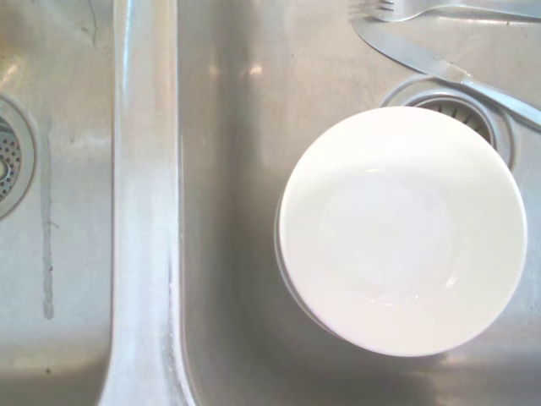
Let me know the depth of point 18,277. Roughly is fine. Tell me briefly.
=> Close to 388 mm.
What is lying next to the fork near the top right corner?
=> A knife is lying next to the fork.
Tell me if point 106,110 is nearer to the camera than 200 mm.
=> No.
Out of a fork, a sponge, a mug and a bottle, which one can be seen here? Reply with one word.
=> Fork
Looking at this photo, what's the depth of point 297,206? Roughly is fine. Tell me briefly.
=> About 305 mm from the camera.
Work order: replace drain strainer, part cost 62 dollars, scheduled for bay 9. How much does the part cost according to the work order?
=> 62 dollars
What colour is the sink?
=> The sink is silver-grey.
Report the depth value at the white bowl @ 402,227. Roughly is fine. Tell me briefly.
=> That's 318 mm.
